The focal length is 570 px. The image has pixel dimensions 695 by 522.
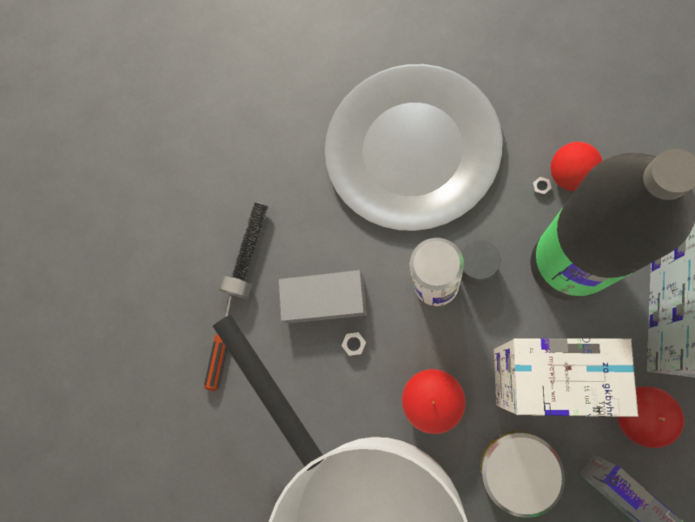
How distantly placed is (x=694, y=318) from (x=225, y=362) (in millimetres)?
513

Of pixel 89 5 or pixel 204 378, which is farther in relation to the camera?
pixel 89 5

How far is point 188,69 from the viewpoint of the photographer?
805 mm

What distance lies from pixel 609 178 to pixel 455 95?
0.336 meters

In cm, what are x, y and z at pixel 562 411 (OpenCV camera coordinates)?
(17.9, 12.5, 47.7)

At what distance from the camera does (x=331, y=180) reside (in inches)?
28.41

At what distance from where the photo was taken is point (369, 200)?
2.342ft

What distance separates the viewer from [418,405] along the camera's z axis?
608 mm

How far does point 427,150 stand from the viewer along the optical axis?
0.723m

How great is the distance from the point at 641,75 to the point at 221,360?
62.5 cm

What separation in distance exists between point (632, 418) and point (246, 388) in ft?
1.417

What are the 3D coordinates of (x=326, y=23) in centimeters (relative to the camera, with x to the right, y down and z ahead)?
(-2.9, -32.7, 78.6)

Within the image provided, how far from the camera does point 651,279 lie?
0.652 m

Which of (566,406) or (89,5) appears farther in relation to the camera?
(89,5)

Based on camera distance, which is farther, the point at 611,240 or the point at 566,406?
the point at 566,406

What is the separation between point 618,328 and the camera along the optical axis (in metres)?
0.651

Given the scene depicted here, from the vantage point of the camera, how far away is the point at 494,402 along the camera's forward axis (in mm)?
655

